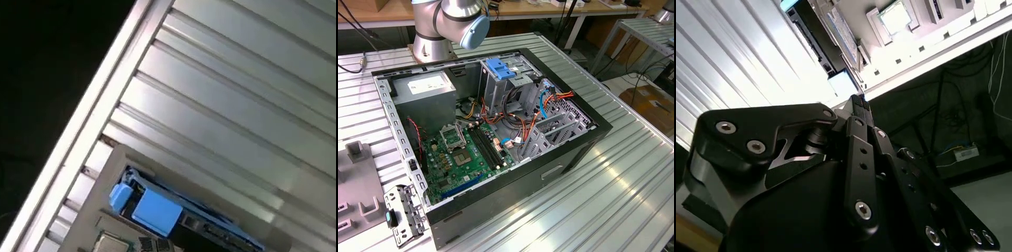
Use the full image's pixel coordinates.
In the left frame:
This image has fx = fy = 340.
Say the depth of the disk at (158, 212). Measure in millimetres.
roughly 214 mm
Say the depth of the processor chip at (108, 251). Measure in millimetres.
roughly 345 mm
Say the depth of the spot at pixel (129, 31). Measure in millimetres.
roughly 371 mm
